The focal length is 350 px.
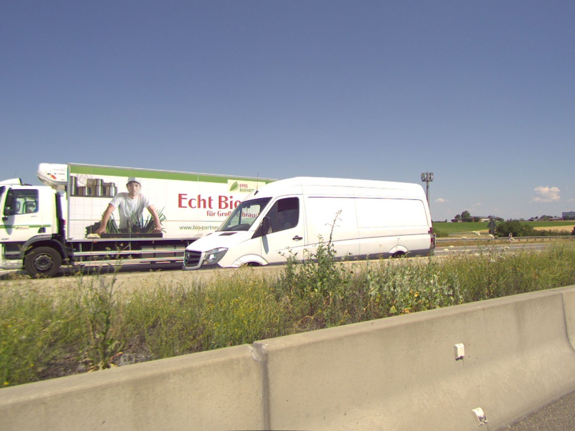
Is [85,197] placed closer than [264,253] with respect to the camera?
No

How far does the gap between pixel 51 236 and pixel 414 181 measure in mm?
11355

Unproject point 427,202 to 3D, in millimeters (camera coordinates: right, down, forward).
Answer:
(3995, -355, 10309)

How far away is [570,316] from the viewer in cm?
388

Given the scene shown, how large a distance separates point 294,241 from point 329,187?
1.59m

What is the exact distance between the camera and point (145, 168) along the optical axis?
1276 centimetres

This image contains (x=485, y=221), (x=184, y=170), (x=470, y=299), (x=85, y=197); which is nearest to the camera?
(x=470, y=299)

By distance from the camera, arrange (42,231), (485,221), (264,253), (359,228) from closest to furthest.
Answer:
(264,253) < (359,228) < (42,231) < (485,221)

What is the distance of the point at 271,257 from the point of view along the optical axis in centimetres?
725

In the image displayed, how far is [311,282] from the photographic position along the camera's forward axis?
388cm

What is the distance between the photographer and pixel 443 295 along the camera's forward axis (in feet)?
10.5

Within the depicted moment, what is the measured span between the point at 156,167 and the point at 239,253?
740 centimetres

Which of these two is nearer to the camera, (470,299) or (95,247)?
(95,247)

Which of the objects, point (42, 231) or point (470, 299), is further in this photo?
point (42, 231)

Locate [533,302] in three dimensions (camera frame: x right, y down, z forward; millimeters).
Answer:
(2303, 789, 3430)

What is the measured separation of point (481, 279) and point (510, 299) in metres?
1.36

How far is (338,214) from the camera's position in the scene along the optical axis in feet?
27.4

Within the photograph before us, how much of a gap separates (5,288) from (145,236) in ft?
15.5

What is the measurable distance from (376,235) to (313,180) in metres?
2.15

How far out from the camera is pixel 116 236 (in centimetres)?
1210

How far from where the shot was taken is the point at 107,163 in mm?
12059

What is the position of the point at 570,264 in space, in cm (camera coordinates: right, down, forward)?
(481, 81, 626)

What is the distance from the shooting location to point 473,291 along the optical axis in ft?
13.5
